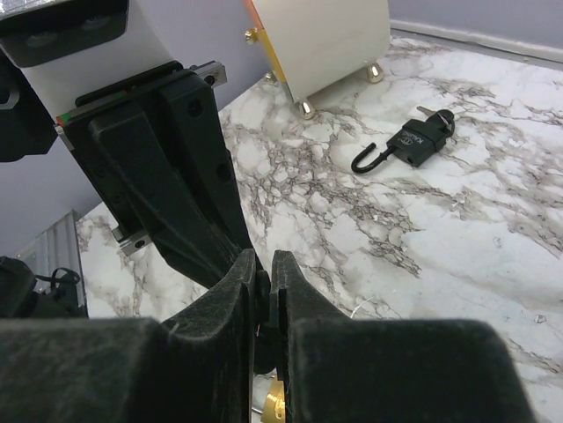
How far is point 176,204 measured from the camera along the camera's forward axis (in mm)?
158

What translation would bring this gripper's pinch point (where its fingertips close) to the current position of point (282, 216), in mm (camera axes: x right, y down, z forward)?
(6, -14, 328)

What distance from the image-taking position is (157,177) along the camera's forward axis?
151mm

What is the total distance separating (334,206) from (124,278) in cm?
34.4

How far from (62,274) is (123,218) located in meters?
0.509

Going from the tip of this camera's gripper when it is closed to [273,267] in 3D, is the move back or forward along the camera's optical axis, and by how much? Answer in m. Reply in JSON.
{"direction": "back", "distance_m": 0.029}

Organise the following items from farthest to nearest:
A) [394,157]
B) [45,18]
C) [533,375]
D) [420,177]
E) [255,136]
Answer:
1. [255,136]
2. [394,157]
3. [420,177]
4. [533,375]
5. [45,18]

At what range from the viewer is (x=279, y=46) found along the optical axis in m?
0.457

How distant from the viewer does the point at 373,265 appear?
0.378m

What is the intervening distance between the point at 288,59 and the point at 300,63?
19 millimetres

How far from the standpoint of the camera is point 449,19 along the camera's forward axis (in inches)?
22.68

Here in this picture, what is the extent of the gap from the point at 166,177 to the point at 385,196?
0.326 metres

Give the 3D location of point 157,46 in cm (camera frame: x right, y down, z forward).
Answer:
(-5.5, -7.3, 15.0)

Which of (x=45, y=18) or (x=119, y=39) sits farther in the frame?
(x=119, y=39)

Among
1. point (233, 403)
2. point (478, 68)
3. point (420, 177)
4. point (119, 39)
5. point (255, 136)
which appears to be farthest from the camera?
point (255, 136)

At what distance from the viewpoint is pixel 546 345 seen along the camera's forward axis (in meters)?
0.275

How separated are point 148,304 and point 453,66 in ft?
1.865

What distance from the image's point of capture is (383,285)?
1.181ft

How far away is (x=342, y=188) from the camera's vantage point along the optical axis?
0.463 metres

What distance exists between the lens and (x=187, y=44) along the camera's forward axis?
0.671 m

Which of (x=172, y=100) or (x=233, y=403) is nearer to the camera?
(x=233, y=403)

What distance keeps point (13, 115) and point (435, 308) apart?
0.359 meters

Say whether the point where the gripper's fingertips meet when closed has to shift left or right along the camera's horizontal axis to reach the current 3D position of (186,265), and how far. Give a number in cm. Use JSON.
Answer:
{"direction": "left", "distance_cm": 4.7}

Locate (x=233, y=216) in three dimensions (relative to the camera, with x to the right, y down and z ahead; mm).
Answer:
(-24, 2, 171)

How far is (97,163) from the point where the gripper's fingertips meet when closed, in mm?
86

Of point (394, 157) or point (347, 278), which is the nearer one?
point (347, 278)

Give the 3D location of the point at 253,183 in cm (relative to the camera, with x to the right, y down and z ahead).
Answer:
(-4.6, -4.6, 54.4)
